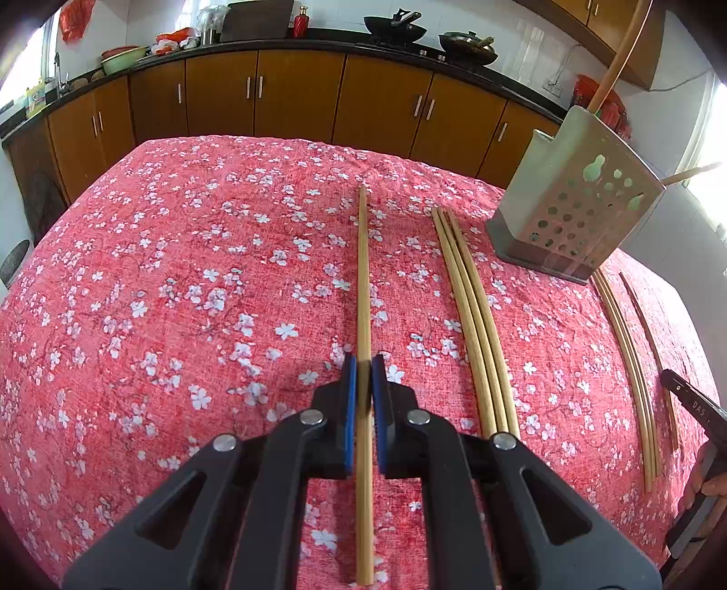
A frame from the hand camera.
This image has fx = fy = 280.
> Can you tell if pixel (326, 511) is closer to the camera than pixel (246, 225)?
yep
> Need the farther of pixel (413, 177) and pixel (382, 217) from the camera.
pixel (413, 177)
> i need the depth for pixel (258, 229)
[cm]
around 17.7 centimetres
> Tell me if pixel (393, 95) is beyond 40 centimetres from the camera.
yep
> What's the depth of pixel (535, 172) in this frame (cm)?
around 16.6 centimetres
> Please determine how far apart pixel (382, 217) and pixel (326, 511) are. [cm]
around 19.5 centimetres
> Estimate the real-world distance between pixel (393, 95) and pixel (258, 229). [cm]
around 116.2 centimetres
